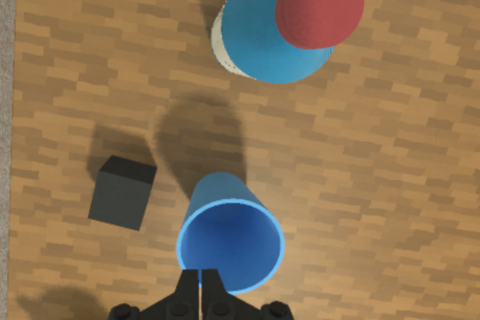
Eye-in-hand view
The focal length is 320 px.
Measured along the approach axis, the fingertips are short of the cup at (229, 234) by 7.4 in.
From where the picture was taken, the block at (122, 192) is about 10.8 in away.
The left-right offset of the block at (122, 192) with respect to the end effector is 2.6 in to the left.
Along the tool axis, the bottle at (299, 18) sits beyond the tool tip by 1.3 in.
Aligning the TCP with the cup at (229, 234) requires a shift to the right.
